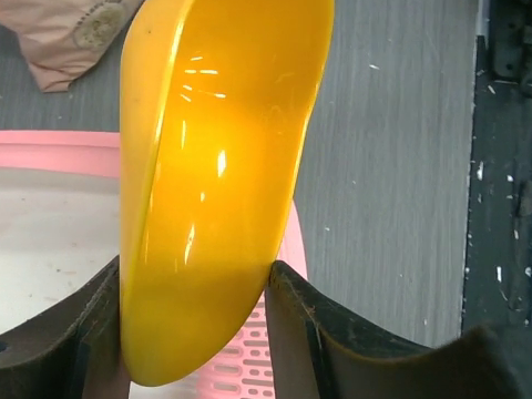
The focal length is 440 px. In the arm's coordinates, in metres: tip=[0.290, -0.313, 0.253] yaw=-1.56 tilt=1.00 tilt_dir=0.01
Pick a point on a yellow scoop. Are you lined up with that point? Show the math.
Yellow scoop: pixel (225, 50)
Going straight down, the gripper lands at: (200, 267)
Error right in the picture ≈ 0.009 m
Error up in the picture ≈ 0.063 m
Picture right, in the arm's axes = (cos(yaw), sin(yaw)) = (cos(-1.56), sin(-1.56)) = (0.011, -1.000)
Picture up, in the arm's axes = (-sin(yaw), cos(yaw)) = (1.000, 0.011)
Move = error right * picture right + error up * picture up = 0.009 * (0.011, -1.000) + 0.063 * (1.000, 0.011) = (0.063, -0.008) m
New position = tip + move = (0.290, -0.313) + (0.063, -0.008) = (0.353, -0.321) m
Length of the move = sqrt(0.063^2 + (-0.008)^2) = 0.064 m
Lined up (within 0.02 m)? 0.064 >= 0.02, so no
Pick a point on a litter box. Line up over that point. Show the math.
Litter box: pixel (6, 214)
Going straight down, the gripper lands at: (200, 267)
Error right in the picture ≈ -0.175 m
Error up in the picture ≈ 0.047 m
Picture right, in the arm's axes = (cos(yaw), sin(yaw)) = (cos(-1.56), sin(-1.56)) = (0.011, -1.000)
Picture up, in the arm's axes = (-sin(yaw), cos(yaw)) = (1.000, 0.011)
Move = error right * picture right + error up * picture up = -0.175 * (0.011, -1.000) + 0.047 * (1.000, 0.011) = (0.045, 0.176) m
New position = tip + move = (0.290, -0.313) + (0.045, 0.176) = (0.335, -0.137) m
Length of the move = sqrt(0.045^2 + 0.176^2) = 0.182 m
Lined up to begin with (within 0.02 m)? 0.182 >= 0.02, so no
